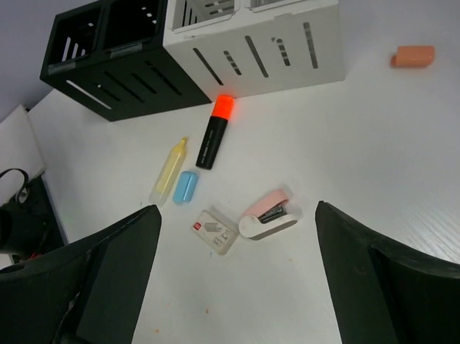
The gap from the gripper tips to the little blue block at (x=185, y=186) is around 26 centimetres.
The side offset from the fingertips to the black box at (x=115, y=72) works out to 16 centimetres to the left.
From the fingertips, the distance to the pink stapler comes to 20 centimetres.
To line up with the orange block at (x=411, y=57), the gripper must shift right.
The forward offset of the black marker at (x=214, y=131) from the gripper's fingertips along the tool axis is 22 centimetres.
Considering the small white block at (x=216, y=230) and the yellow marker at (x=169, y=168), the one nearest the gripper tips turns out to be the small white block.
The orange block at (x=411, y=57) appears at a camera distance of 35 centimetres.
